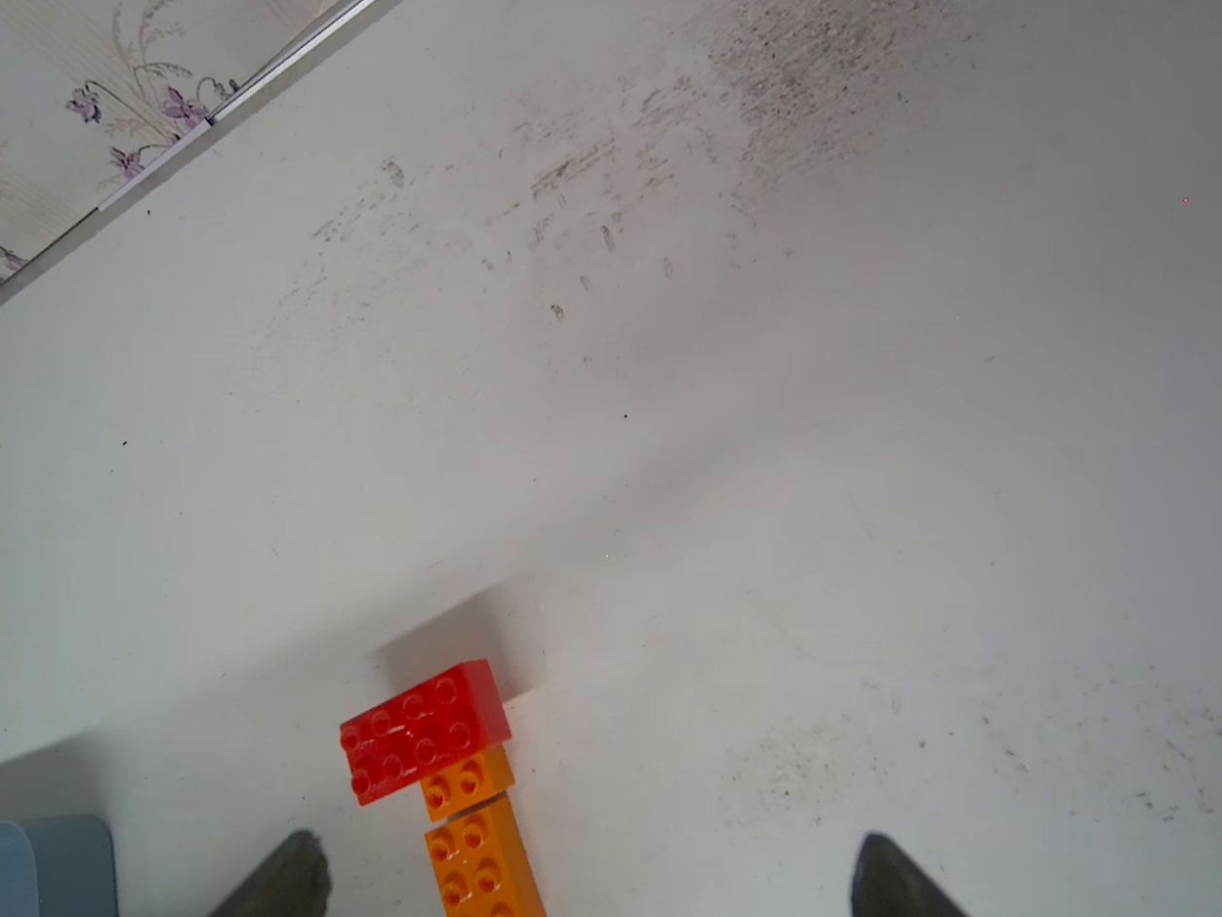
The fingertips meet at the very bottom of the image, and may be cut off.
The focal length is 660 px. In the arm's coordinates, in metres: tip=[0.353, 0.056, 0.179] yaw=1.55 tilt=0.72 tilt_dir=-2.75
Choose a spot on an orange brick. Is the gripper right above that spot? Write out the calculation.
Orange brick: at (474, 848)
Going straight down, the gripper lands at: (724, 720)
Error right in the picture ~ -0.095 m
Error up in the picture ~ -0.048 m
Picture right, in the arm's axes = (cos(yaw), sin(yaw)) = (cos(1.55), sin(1.55)) = (0.021, 1.000)
Picture up, in the arm's axes = (-sin(yaw), cos(yaw)) = (-1.000, 0.021)
Move = error right * picture right + error up * picture up = -0.095 * (0.021, 1.000) + (-0.048) * (-1.000, 0.021) = (0.046, -0.096) m
Goal = tip + move = (0.353, 0.056) + (0.046, -0.096) = (0.399, -0.040) m
Distance to move = sqrt(0.046**2 + (-0.096)**2) = 0.106 m
Lined up (within 0.02 m)? 0.106 >= 0.02, so no
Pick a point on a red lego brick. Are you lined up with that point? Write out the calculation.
Red lego brick: at (442, 722)
Going straight down, the gripper lands at: (724, 720)
Error right in the picture ~ -0.102 m
Error up in the picture ~ -0.001 m
Picture right, in the arm's axes = (cos(yaw), sin(yaw)) = (cos(1.55), sin(1.55)) = (0.021, 1.000)
Picture up, in the arm's axes = (-sin(yaw), cos(yaw)) = (-1.000, 0.021)
Move = error right * picture right + error up * picture up = -0.102 * (0.021, 1.000) + (-0.001) * (-1.000, 0.021) = (-0.001, -0.102) m
Goal = tip + move = (0.353, 0.056) + (-0.001, -0.102) = (0.352, -0.046) m
Distance to move = sqrt((-0.001)**2 + (-0.102)**2) = 0.102 m
Lined up (within 0.02 m)? 0.102 >= 0.02, so no
